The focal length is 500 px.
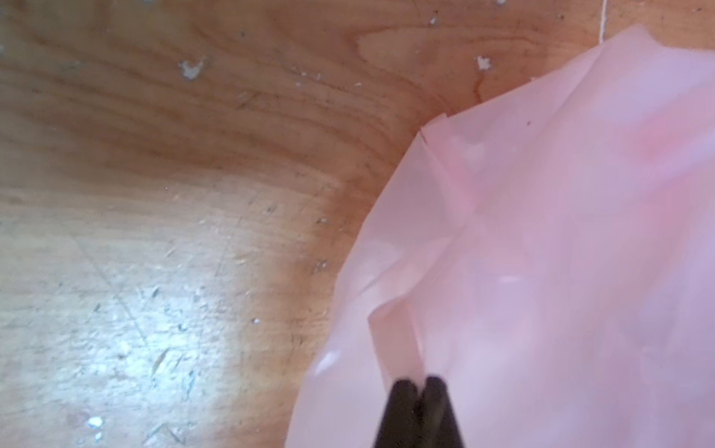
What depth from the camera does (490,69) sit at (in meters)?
0.141

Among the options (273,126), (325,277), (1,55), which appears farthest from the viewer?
(325,277)

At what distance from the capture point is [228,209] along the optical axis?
0.133 m

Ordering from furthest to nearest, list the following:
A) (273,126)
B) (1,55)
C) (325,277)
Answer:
(325,277) > (273,126) > (1,55)

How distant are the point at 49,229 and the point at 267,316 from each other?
0.056 metres

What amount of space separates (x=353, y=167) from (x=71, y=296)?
7.2cm

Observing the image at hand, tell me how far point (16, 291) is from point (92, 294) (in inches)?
0.57

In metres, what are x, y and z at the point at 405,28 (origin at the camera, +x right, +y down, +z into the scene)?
(0.013, -0.050, 0.129)

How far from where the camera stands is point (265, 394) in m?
0.157

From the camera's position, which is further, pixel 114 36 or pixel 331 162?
pixel 331 162

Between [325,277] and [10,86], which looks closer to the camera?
[10,86]

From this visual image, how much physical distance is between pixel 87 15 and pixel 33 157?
1.22 inches

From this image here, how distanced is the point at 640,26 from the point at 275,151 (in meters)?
0.127

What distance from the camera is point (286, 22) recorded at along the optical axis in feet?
0.392

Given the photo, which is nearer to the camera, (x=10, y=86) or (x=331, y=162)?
(x=10, y=86)

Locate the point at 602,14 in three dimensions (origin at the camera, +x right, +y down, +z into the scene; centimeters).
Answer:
(8.0, -6.3, 14.6)

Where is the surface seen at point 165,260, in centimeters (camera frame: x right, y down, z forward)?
(-4.6, 0.7, 13.3)

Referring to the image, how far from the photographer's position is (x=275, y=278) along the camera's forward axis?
0.145m

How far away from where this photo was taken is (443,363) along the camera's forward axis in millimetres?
137

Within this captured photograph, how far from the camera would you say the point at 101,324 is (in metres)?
0.135

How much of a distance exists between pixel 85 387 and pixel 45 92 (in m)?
0.068

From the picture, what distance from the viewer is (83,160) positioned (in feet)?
0.389

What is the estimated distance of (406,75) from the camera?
0.134 metres
